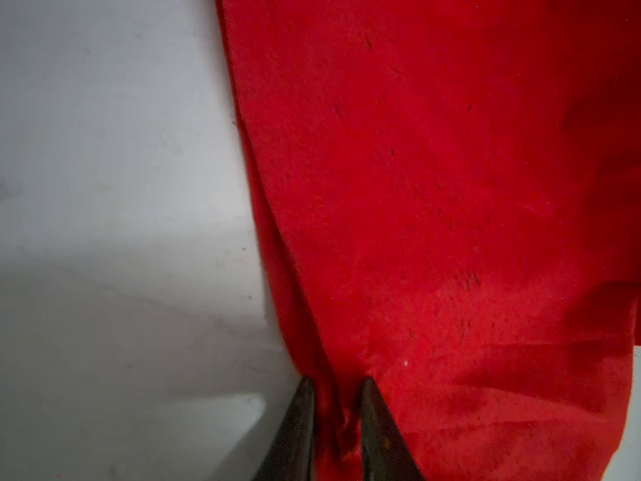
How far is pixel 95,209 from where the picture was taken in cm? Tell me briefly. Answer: I'd estimate 7.5 centimetres.
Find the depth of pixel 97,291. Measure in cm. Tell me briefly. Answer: 7.4 centimetres from the camera.
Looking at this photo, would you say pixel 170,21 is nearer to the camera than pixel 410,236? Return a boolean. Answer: true
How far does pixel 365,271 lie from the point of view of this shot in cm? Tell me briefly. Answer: Looks like 10.5 centimetres.
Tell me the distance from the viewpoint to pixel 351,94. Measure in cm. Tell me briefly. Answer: It's 10.7 centimetres away.
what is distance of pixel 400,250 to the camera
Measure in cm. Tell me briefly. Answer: I'd say 11.3 centimetres.
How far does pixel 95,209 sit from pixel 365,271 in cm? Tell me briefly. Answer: Somewhere around 8.5 centimetres.
